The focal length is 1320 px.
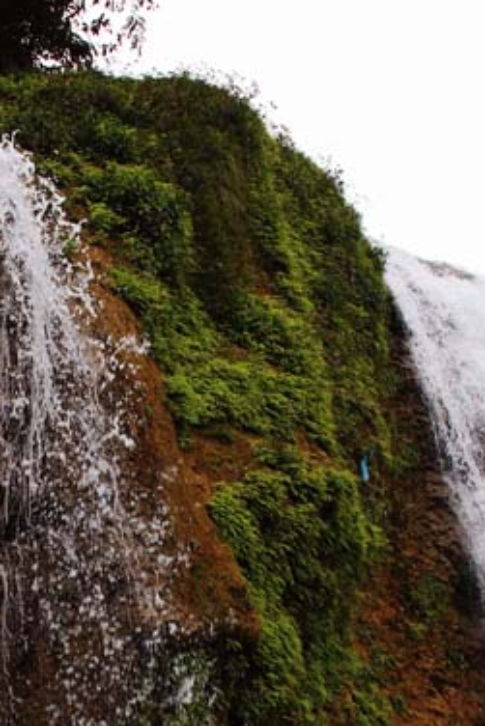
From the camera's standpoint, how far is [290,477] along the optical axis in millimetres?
8906

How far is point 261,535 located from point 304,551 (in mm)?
396

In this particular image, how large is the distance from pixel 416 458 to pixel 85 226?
3547 millimetres

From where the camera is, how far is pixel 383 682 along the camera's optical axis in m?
9.36

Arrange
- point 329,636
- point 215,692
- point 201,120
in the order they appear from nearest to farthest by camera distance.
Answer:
point 215,692 < point 329,636 < point 201,120

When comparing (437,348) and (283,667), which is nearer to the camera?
(283,667)

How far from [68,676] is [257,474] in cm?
225

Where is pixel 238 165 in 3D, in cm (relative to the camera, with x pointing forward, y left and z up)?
(1124, 4, 161)

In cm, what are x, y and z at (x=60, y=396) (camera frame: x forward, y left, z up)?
(763, 105, -19)

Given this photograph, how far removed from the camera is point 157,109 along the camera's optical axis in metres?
10.9

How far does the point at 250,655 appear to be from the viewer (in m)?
7.72

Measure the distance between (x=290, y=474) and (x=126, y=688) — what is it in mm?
2308

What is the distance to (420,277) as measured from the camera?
43.7ft

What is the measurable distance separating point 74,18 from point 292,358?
30.8ft

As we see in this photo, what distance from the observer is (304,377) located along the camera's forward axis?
10018 mm

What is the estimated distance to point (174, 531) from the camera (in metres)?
7.67

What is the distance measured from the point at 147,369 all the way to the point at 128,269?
128cm

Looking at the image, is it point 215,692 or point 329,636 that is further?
point 329,636

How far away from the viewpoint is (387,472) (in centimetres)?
1074

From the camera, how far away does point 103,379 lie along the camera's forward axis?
7927 millimetres

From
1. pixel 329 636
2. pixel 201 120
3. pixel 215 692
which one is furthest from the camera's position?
pixel 201 120

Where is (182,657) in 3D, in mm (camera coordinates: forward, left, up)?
(7326, 330, -1656)

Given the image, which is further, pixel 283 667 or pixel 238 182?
pixel 238 182
